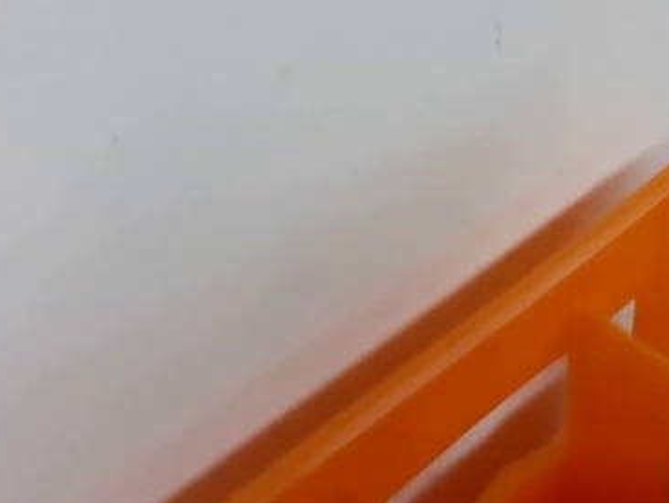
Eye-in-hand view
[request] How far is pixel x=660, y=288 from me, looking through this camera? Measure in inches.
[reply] 10.3 in
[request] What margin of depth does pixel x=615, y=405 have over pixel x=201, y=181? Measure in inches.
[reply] 2.1 in
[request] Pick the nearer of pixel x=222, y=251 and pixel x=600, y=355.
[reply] Pixel x=222, y=251
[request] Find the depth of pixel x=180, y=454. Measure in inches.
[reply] 8.3 in
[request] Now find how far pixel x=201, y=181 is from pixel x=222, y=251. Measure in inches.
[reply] 0.6 in
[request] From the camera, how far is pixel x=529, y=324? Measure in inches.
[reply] 8.8 in
